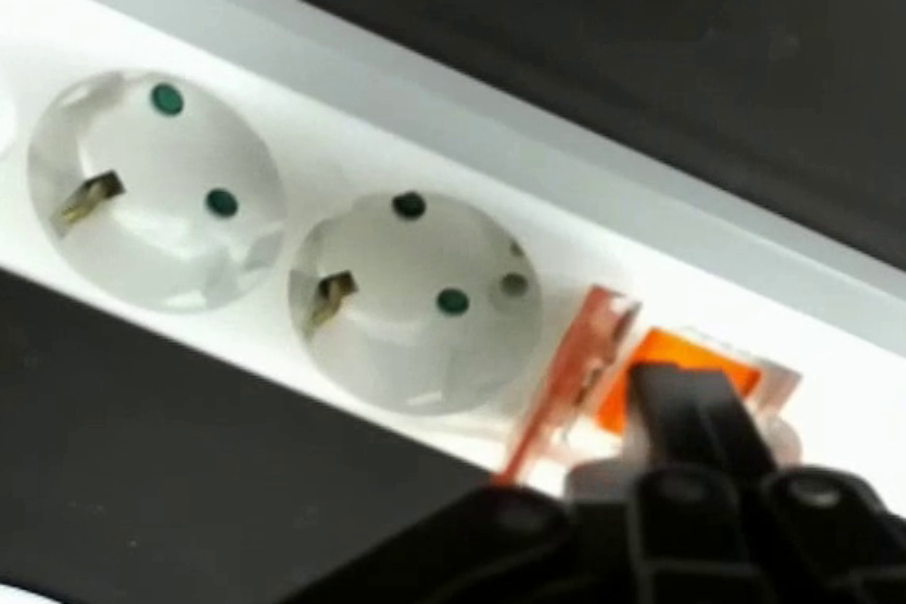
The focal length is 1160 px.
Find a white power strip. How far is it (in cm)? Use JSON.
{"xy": [121, 122], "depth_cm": 18.6}
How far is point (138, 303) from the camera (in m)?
0.186
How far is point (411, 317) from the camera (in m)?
0.195
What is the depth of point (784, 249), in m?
0.194
